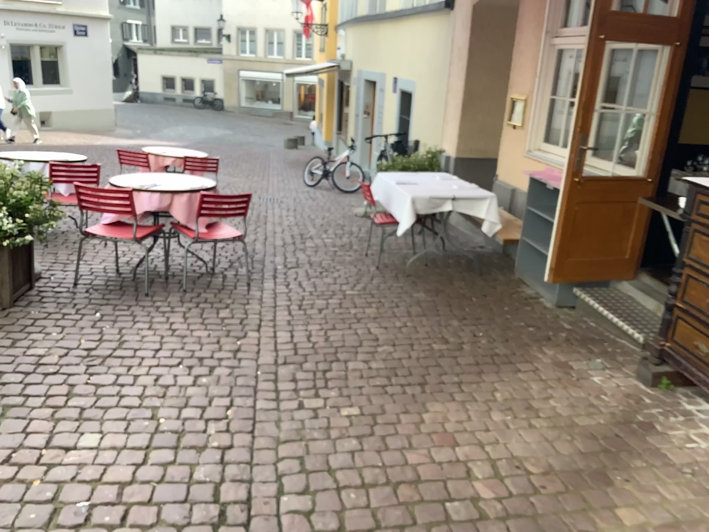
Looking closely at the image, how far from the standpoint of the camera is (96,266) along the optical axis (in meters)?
4.89

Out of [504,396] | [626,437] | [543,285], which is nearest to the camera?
[626,437]

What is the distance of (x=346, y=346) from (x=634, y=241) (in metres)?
2.21

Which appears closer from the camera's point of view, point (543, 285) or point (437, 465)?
point (437, 465)

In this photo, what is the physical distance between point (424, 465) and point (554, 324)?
2051 millimetres

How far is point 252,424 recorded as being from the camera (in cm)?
258

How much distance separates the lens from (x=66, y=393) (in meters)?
2.70

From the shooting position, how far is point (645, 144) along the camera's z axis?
3975 mm

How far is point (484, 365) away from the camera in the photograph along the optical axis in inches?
129

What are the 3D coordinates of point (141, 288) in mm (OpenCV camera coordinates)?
(-1531, 161, 4398)

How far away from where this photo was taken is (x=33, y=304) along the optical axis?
383 centimetres

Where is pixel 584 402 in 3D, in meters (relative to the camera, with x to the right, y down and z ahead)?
(1.14, 0.66, 2.89)

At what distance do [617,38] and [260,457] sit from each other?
10.2 feet

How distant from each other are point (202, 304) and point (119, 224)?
79cm

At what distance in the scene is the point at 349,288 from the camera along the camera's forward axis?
469 cm

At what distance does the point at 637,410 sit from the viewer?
2.81 metres

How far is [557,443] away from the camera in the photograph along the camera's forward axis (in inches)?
98.0

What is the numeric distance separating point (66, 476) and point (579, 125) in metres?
3.35

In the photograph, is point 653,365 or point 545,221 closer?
point 653,365

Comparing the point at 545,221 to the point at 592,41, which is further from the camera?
the point at 545,221

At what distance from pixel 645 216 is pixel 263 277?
9.57ft

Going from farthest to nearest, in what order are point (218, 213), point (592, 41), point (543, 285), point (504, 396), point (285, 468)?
point (543, 285)
point (218, 213)
point (592, 41)
point (504, 396)
point (285, 468)

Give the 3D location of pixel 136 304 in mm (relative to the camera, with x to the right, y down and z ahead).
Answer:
(-1434, 259, 4012)
